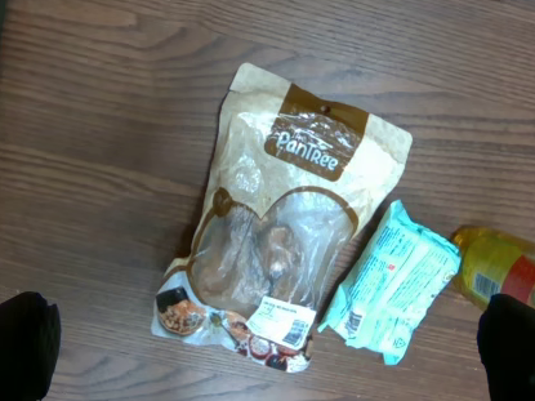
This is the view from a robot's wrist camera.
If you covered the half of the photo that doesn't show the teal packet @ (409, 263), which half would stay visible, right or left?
right
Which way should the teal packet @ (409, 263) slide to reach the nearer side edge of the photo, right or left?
right
